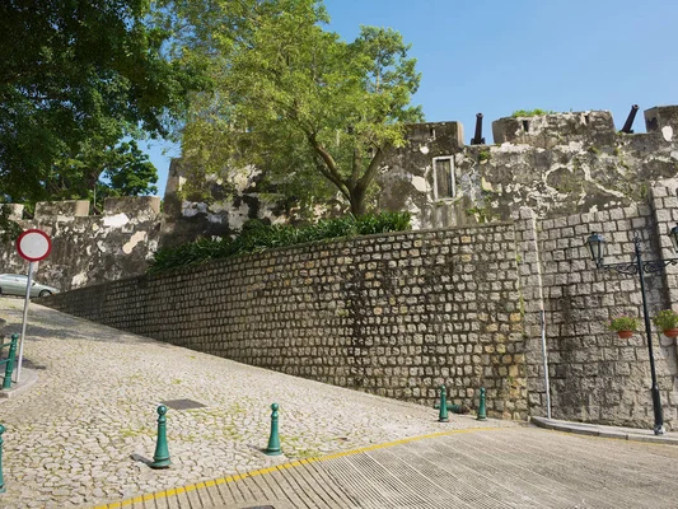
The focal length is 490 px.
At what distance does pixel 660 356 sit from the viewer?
33.5 ft

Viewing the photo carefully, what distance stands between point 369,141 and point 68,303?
47.9 feet

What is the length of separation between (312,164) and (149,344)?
788cm

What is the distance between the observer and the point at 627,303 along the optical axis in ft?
35.1

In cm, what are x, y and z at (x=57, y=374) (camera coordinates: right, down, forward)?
(-551, 235, 953)

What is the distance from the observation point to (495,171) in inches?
701

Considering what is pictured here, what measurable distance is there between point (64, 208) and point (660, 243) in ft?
75.6

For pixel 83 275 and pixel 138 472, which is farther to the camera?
pixel 83 275

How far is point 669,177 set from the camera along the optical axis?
17116 millimetres

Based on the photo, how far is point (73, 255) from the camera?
21849 mm

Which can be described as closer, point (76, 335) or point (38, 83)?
point (38, 83)

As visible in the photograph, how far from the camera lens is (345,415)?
890cm

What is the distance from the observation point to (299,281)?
13.5 metres

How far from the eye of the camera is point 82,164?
1222 inches

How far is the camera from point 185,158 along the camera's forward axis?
1687cm

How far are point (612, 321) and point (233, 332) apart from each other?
9.75m

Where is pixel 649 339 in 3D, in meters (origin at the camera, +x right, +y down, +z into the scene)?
(5.88, 1.60, 9.48)

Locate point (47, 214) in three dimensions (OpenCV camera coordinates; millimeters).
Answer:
(-13500, -1857, 22532)

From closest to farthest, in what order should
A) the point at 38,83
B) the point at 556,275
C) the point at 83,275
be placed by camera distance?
the point at 38,83, the point at 556,275, the point at 83,275

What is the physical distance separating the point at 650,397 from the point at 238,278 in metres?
10.6

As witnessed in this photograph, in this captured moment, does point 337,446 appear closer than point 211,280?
Yes

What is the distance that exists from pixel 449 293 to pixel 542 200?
25.4ft

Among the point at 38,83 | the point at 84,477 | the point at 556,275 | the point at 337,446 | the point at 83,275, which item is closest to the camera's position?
the point at 84,477
